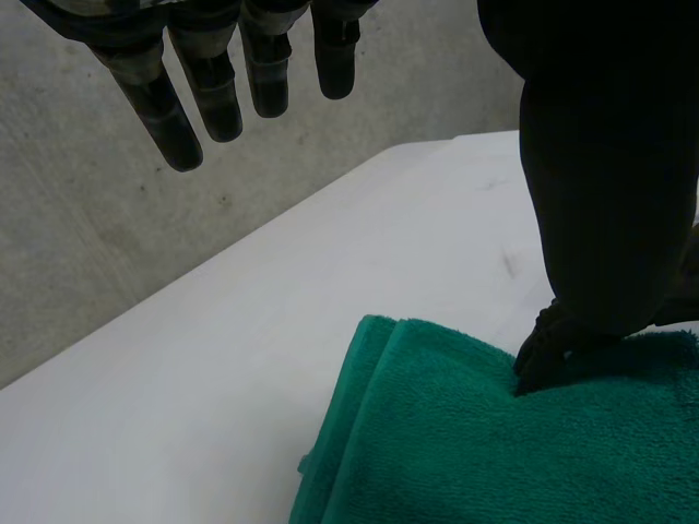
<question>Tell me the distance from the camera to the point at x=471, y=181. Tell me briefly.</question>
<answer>Maybe 25.1 inches.</answer>
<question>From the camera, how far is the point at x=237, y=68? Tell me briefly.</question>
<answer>About 28.7 inches.</answer>
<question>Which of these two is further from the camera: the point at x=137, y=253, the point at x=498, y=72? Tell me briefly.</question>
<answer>The point at x=498, y=72 is more distant.</answer>
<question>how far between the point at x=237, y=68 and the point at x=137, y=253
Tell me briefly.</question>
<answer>Around 14.0 inches, point to point.</answer>
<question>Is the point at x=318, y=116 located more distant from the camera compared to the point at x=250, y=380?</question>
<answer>yes</answer>
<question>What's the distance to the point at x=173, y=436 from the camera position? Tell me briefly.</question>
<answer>14.4 inches or so.</answer>
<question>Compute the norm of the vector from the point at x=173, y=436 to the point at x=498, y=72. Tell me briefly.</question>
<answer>That's roughly 50.9 inches.</answer>
